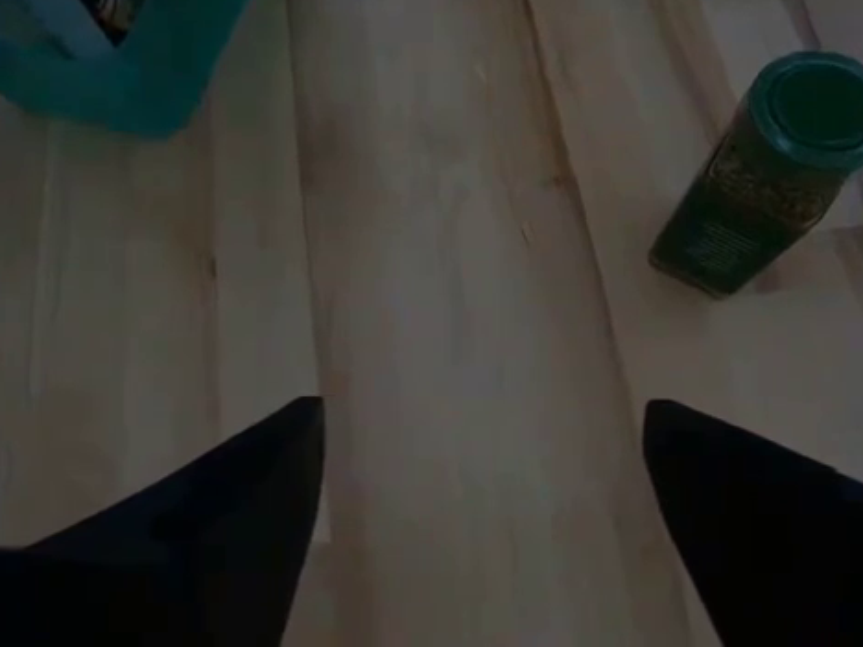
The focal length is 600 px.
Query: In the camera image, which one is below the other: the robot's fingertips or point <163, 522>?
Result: Point <163, 522>
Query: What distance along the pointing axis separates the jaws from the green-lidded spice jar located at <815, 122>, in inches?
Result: 3.9 in
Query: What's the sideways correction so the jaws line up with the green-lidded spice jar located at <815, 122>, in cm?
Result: Right by 10.7 cm
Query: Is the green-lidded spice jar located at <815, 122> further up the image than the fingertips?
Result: Yes
